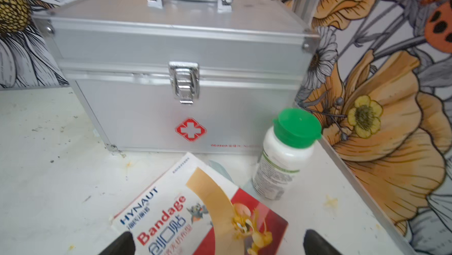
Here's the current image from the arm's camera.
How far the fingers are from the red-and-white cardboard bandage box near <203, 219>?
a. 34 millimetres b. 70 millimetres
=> b
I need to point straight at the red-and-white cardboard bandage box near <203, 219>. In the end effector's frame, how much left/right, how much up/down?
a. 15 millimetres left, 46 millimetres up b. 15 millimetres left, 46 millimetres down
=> b
